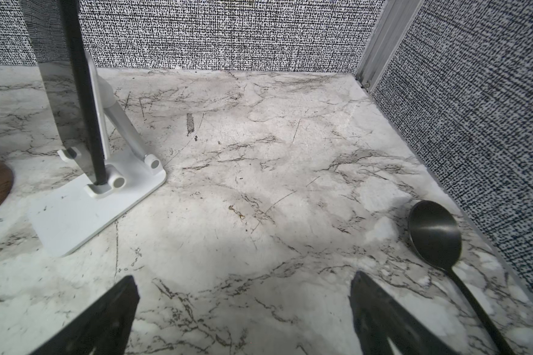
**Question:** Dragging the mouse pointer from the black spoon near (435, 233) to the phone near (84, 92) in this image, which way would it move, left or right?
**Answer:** left

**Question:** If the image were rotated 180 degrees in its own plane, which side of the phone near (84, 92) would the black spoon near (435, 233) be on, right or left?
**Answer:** left

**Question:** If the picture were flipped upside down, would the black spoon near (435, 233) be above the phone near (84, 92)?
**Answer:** yes

